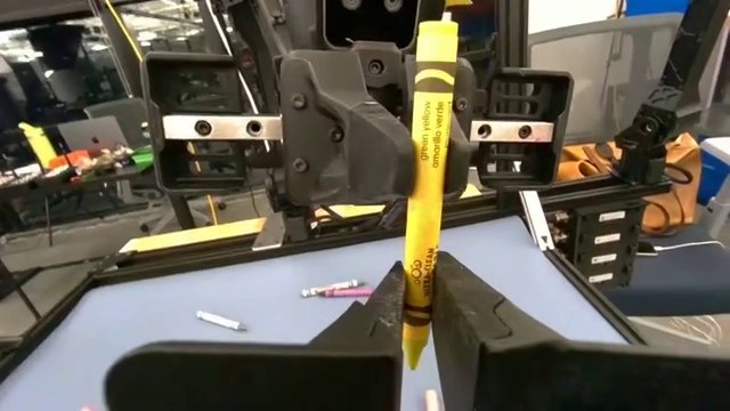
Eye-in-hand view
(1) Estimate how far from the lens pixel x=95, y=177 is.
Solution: 176.1 centimetres
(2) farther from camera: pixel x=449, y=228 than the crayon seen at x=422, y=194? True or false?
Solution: true
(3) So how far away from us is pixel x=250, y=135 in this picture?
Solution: 15.6 centimetres
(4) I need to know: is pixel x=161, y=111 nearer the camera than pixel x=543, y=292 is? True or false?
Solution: true
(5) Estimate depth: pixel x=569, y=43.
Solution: 117.7 centimetres
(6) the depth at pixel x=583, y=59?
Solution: 119.5 centimetres
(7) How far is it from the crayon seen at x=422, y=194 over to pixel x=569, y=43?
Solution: 136.1 centimetres
